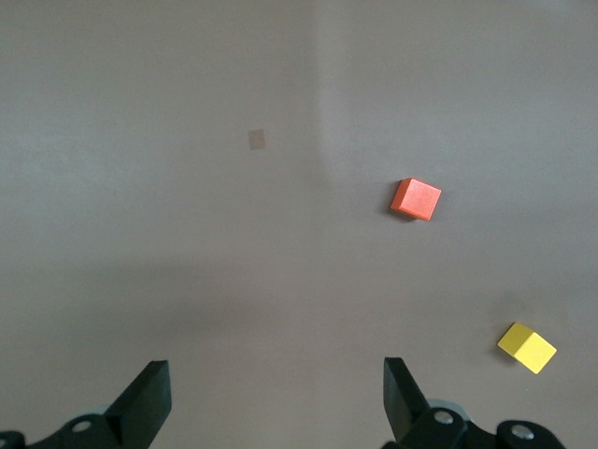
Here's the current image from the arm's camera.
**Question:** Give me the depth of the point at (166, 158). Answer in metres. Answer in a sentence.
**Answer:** I'd say 0.554 m.

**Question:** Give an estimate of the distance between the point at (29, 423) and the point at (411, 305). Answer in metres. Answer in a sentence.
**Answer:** I get 0.648 m.

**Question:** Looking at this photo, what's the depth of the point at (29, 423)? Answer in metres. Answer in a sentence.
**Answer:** It's roughly 0.583 m from the lens.

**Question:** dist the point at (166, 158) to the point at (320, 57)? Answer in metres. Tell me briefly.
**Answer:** Somewhere around 0.280 m.

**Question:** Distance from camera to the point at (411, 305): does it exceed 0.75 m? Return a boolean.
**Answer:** False

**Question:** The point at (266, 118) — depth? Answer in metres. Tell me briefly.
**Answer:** Roughly 0.554 m from the viewpoint.

